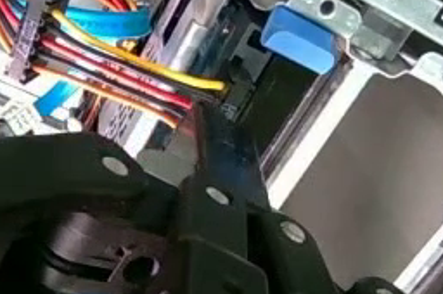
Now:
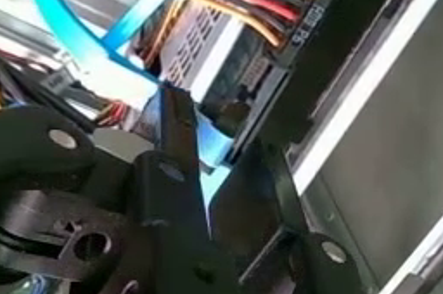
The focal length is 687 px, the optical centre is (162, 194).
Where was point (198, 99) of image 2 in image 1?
hidden
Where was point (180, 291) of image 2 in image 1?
on the gripper
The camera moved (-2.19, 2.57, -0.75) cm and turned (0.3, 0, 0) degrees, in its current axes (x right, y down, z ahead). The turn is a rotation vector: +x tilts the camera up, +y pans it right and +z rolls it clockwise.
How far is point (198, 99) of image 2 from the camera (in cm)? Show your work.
In image 1: hidden, so can't triangulate
Estimated depth ~ 19.5 cm
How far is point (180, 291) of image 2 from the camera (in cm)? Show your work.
In image 1: it moves with the camera, so can't triangulate
Estimated depth ~ 8.7 cm
